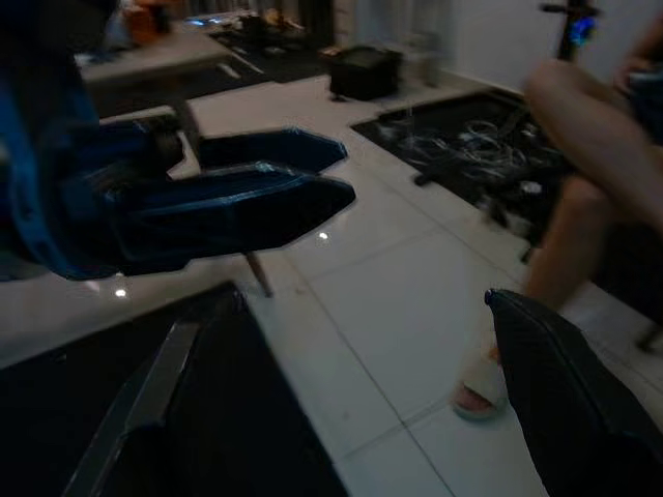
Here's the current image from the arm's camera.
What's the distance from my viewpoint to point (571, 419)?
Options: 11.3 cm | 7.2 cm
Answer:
7.2 cm
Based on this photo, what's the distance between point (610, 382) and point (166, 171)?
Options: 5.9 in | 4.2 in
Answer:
5.9 in
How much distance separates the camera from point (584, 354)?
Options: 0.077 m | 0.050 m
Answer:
0.077 m
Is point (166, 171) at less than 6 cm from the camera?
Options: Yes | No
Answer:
No
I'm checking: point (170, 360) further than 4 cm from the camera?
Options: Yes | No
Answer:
Yes
